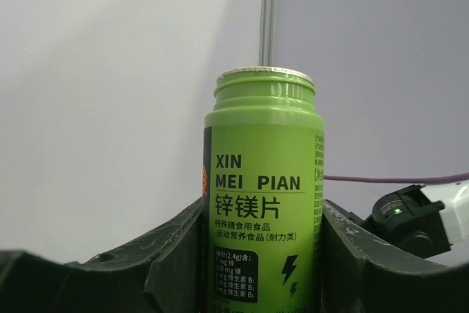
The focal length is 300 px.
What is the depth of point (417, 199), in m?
0.344
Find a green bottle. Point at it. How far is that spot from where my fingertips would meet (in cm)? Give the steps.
Where the fingertips would meet: pixel (261, 204), depth ≈ 14.9 cm
Green bottle: pixel (263, 132), depth ≈ 9.9 cm
Forward = object depth - fingertip depth = 9.9 - 14.9 = -5.0 cm
Right of the fingertips ≈ 0.1 cm
Down from the fingertips ≈ -3.0 cm
Straight-line distance = sqrt(forward^2 + right^2 + down^2) = sqrt((-5.0)^2 + 0.1^2 + (-3.0)^2) = 5.8 cm
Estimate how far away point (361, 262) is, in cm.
7.1
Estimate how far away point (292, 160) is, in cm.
10.1
